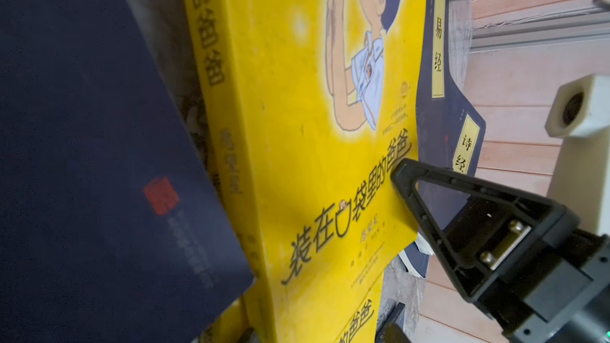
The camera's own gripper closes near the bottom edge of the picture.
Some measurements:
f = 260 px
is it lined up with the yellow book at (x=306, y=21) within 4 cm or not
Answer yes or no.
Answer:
No.
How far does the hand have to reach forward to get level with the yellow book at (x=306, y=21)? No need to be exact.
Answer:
Still 3 cm.
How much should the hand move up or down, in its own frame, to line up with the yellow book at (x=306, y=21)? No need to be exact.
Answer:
You'd move 9 cm up.
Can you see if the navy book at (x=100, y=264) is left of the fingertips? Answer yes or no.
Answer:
Yes.
